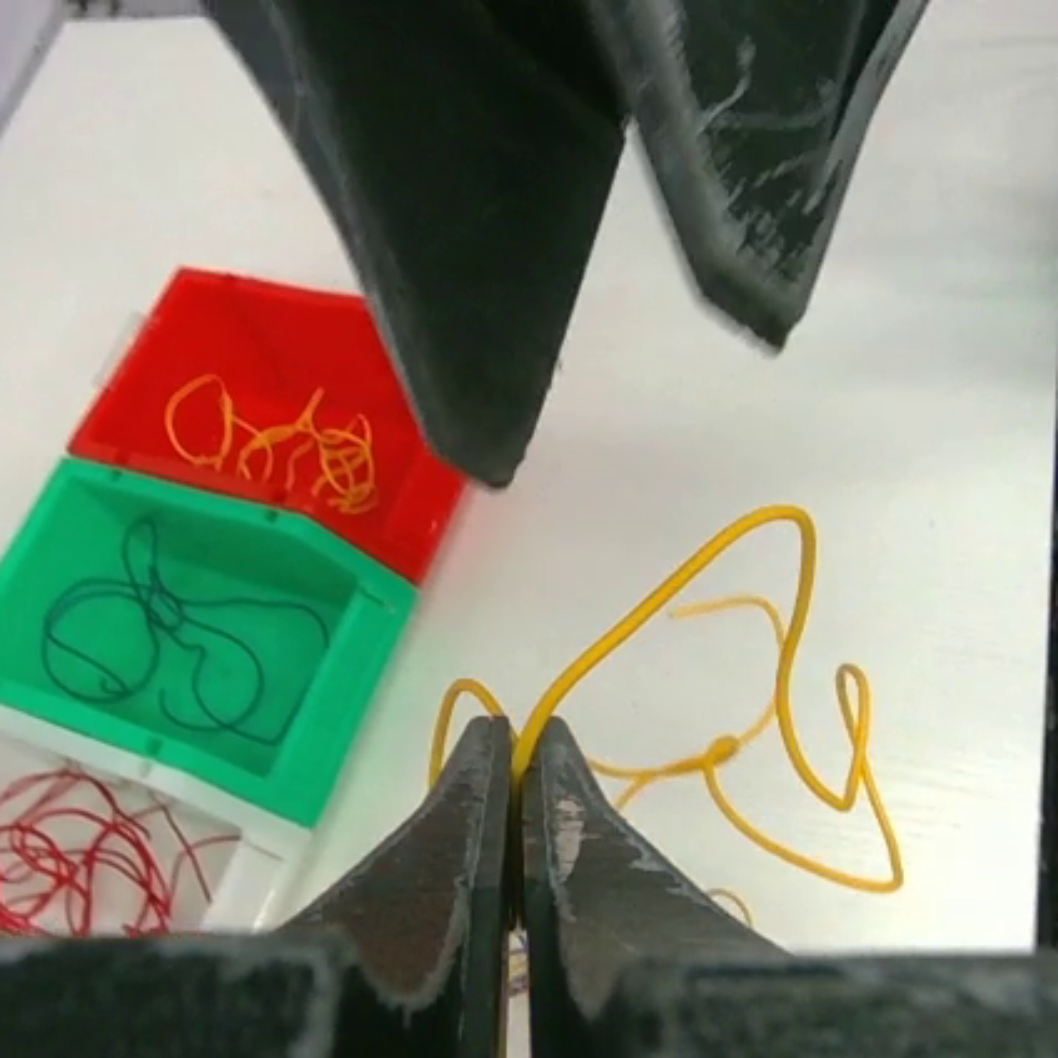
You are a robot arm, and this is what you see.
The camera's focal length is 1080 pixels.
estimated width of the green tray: 4.7 in
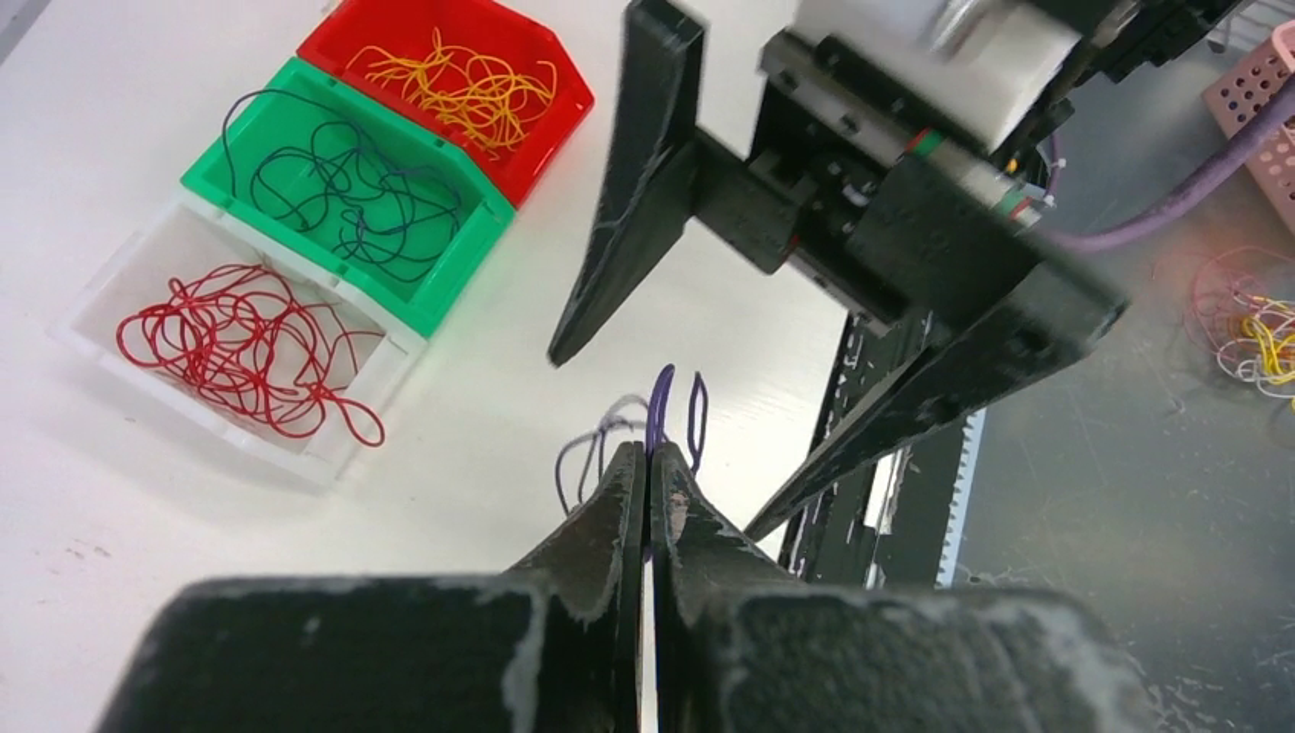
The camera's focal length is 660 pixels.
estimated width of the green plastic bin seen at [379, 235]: 4.7 in
